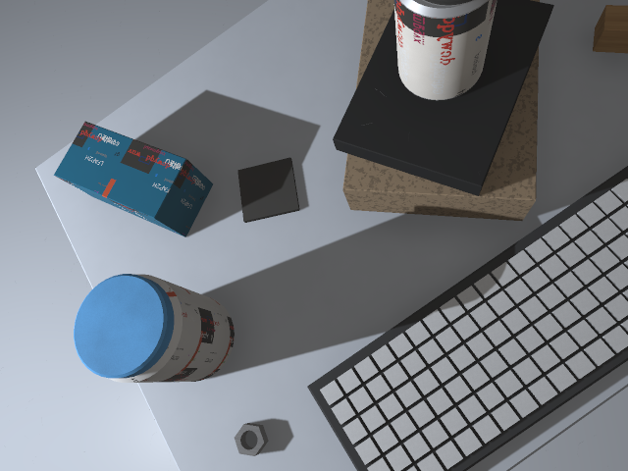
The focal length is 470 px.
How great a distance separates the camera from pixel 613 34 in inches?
18.10

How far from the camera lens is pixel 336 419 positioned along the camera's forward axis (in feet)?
1.394

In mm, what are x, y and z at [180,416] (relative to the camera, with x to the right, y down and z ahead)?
(-133, 180, 469)

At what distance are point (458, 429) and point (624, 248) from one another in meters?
0.213

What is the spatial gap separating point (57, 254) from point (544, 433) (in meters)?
1.363

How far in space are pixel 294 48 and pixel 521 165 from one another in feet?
0.996

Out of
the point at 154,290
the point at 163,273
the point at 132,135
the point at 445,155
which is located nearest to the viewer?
the point at 154,290

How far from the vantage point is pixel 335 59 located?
1.805ft

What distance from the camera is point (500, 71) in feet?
1.362

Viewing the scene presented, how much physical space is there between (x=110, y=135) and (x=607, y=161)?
0.501 metres

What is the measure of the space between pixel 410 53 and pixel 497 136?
10.2 centimetres

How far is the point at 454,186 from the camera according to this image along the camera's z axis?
413mm

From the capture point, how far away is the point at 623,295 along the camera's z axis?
405 mm

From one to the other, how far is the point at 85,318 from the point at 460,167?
1.069 ft

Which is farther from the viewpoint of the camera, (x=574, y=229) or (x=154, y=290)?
(x=574, y=229)

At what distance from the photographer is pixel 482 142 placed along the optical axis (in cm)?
40.0

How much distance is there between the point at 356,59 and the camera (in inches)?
21.42

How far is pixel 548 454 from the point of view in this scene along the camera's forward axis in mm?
985

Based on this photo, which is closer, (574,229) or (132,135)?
(574,229)

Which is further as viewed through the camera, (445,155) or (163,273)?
(163,273)

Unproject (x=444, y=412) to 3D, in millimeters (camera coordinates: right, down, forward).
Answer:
(113, 153, 408)

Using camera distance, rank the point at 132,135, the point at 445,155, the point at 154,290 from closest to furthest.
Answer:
the point at 154,290 < the point at 445,155 < the point at 132,135

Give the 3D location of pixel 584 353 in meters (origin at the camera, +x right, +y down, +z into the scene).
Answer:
(0.228, 0.100, 0.399)
